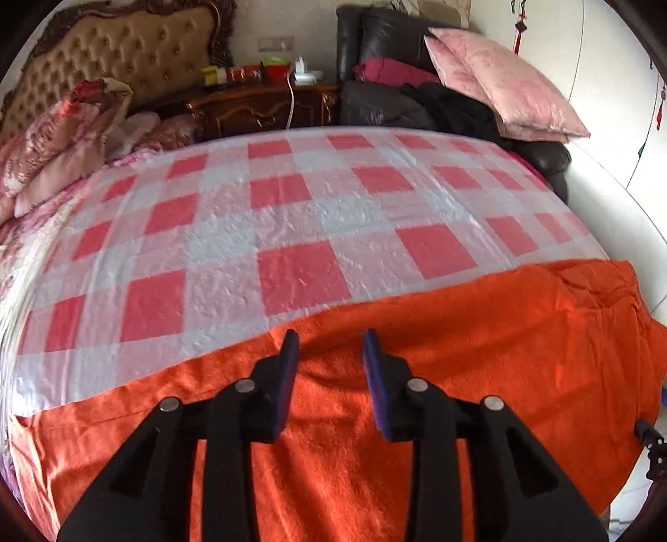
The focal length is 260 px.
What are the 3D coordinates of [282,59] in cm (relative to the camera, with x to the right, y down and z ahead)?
(-21.8, -94.7, 82.5)

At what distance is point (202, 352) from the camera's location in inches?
5.61

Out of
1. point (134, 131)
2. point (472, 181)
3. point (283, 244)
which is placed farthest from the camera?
point (134, 131)

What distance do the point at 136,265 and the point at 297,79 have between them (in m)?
1.007

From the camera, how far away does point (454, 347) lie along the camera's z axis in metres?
0.145

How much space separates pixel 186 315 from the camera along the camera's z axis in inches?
6.30

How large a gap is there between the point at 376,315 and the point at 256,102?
92.9cm

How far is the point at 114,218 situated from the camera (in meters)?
0.223

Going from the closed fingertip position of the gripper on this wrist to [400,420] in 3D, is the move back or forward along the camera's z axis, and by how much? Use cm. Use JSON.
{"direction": "back", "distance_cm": 6.5}

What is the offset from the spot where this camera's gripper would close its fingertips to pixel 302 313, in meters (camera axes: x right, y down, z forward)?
(-0.019, -0.009, 0.038)

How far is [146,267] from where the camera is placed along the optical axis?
0.182 m

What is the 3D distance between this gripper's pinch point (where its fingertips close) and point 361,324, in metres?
0.026

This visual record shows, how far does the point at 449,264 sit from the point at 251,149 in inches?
11.40

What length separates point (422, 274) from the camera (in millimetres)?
195

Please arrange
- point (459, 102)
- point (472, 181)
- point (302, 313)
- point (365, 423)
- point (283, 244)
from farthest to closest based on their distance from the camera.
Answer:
point (459, 102) → point (472, 181) → point (283, 244) → point (302, 313) → point (365, 423)

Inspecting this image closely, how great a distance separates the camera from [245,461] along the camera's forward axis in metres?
0.049

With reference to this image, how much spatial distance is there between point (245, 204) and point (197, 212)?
5.1 centimetres

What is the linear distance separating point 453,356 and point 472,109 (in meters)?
0.757

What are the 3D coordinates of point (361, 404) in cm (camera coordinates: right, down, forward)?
(1.5, 6.7, 12.2)

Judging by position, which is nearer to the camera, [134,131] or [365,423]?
[365,423]

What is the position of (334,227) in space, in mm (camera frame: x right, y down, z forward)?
(2, -41, 223)

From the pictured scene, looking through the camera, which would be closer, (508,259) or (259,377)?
(259,377)

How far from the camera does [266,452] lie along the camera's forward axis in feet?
0.345

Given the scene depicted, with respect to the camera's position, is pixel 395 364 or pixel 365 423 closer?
pixel 395 364

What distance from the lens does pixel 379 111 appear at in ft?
1.775

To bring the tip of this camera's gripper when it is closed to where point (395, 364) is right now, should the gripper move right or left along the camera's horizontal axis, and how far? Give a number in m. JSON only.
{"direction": "right", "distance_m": 0.024}

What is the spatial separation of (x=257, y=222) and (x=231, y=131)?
32.10 inches
